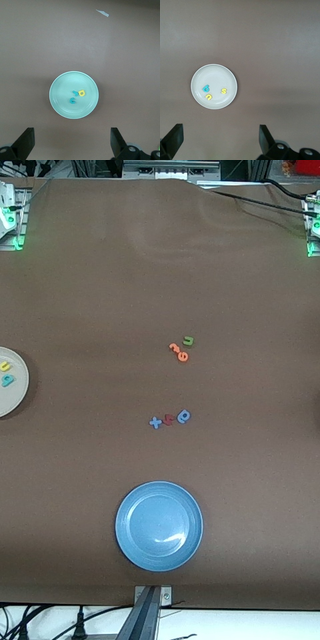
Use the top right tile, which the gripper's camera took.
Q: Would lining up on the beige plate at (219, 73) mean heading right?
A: no
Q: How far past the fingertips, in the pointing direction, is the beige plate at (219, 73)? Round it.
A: about 0.41 meters
